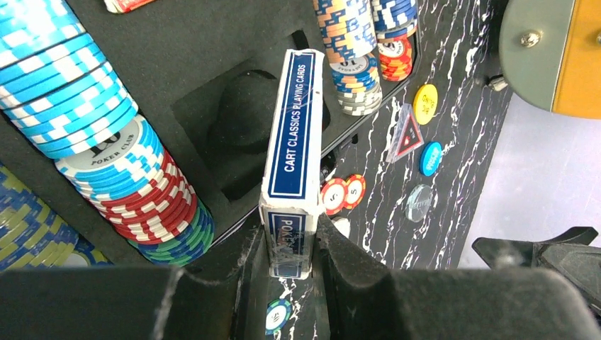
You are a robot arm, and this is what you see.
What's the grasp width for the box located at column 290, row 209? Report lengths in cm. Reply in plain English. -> To fit around the box located at column 290, row 209, the fingers should spread 1.8 cm.
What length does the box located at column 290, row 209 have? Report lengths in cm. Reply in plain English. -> Tip to tip, the box located at column 290, row 209 measures about 10.3 cm.
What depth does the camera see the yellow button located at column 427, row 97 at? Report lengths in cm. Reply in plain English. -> The yellow button located at column 427, row 97 is at a depth of 38.2 cm.
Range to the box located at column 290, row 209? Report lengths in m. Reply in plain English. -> The camera sees the box located at column 290, row 209 at a depth of 0.097 m.
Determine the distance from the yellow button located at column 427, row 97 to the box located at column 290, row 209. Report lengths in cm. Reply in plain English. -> The real-world distance between the yellow button located at column 427, row 97 and the box located at column 290, row 209 is approximately 34.6 cm.
